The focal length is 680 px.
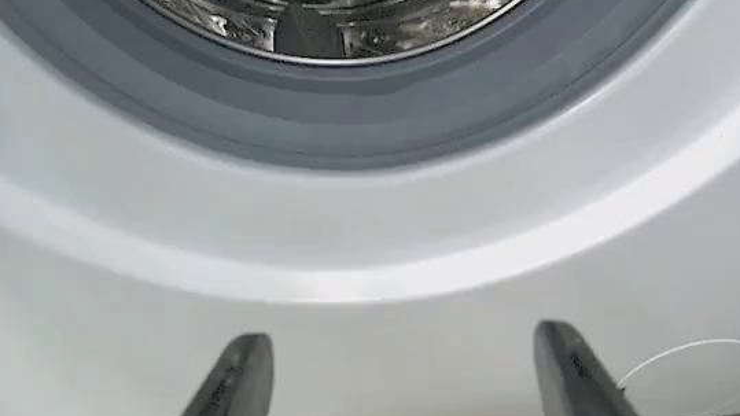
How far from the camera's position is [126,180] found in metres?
0.348

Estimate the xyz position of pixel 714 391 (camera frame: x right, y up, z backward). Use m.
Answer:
(0.262, -0.140, -0.489)

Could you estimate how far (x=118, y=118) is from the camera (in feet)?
1.071

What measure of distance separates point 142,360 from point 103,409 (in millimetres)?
62

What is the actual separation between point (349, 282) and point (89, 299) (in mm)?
143

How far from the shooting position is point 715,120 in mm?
345

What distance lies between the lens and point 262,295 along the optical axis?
382 millimetres

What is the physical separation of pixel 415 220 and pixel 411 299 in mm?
48

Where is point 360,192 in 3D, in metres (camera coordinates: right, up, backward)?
(-0.006, 0.007, -0.364)

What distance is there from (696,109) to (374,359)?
0.771ft

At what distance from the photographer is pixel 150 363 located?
1.343 ft

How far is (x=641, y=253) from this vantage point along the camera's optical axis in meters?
0.379

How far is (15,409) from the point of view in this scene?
43.1 cm

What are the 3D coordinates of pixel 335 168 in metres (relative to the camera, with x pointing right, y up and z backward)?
(-0.019, 0.020, -0.352)

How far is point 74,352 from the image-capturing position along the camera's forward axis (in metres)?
0.399

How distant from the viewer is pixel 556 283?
39.1 cm

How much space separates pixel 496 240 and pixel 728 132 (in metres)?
0.133

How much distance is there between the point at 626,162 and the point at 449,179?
9.5 cm

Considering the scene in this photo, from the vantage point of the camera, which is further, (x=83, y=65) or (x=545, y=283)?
(x=545, y=283)
